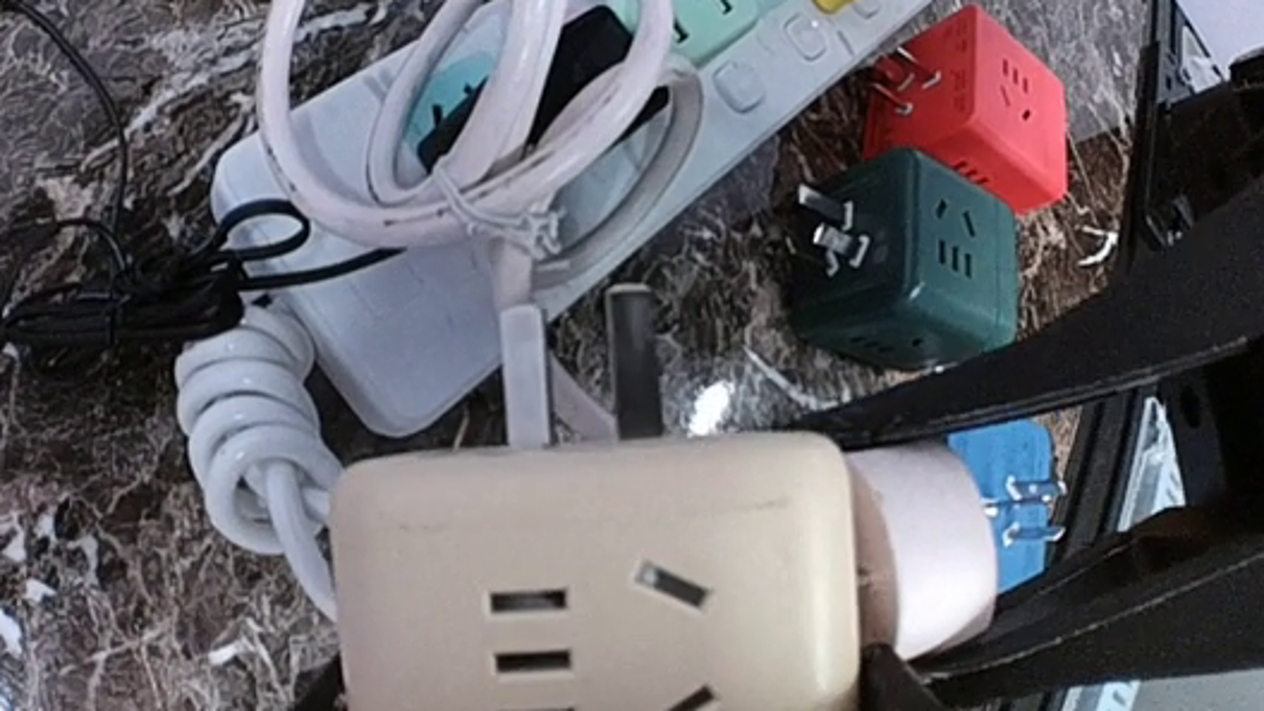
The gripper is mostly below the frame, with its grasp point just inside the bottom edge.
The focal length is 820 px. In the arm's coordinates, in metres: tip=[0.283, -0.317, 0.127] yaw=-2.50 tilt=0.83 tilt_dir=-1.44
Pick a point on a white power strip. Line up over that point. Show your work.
White power strip: pixel (403, 331)
Where the gripper would land: (633, 699)
Error right in the image ≈ -0.011 m
Error up in the image ≈ 0.062 m
Image right, in the arm's axes = (cos(yaw), sin(yaw)) = (cos(-2.50), sin(-2.50)) = (-0.801, -0.598)
Image up, in the arm's axes = (-sin(yaw), cos(yaw)) = (0.598, -0.801)
Move = error right * image right + error up * image up = -0.011 * (-0.801, -0.598) + 0.062 * (0.598, -0.801) = (0.046, -0.043) m
Goal = tip + move = (0.283, -0.317) + (0.046, -0.043) = (0.329, -0.360) m
Distance to move = sqrt(0.046^2 + (-0.043)^2) = 0.063 m
Lined up before moving (within 0.02 m)? 0.063 >= 0.02, so no
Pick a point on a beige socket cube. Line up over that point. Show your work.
Beige socket cube: pixel (599, 642)
Where the gripper would land: (633, 699)
Error right in the image ≈ -0.014 m
Error up in the image ≈ 0.012 m
Image right, in the arm's axes = (cos(yaw), sin(yaw)) = (cos(-2.50), sin(-2.50)) = (-0.801, -0.598)
Image up, in the arm's axes = (-sin(yaw), cos(yaw)) = (0.598, -0.801)
Move = error right * image right + error up * image up = -0.014 * (-0.801, -0.598) + 0.012 * (0.598, -0.801) = (0.018, -0.001) m
Goal = tip + move = (0.283, -0.317) + (0.018, -0.001) = (0.301, -0.318) m
Distance to move = sqrt(0.018^2 + (-0.001)^2) = 0.018 m
Lined up before moving (within 0.02 m)? 0.018 < 0.02, so yes
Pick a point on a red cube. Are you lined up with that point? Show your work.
Red cube: pixel (965, 99)
Where the gripper would land: (633, 699)
Error right in the image ≈ 0.171 m
Error up in the image ≈ 0.153 m
Image right, in the arm's axes = (cos(yaw), sin(yaw)) = (cos(-2.50), sin(-2.50)) = (-0.801, -0.598)
Image up, in the arm's axes = (-sin(yaw), cos(yaw)) = (0.598, -0.801)
Move = error right * image right + error up * image up = 0.171 * (-0.801, -0.598) + 0.153 * (0.598, -0.801) = (-0.045, -0.225) m
Goal = tip + move = (0.283, -0.317) + (-0.045, -0.225) = (0.238, -0.542) m
Distance to move = sqrt((-0.045)^2 + (-0.225)^2) = 0.229 m
Lined up (within 0.02 m)? 0.229 >= 0.02, so no
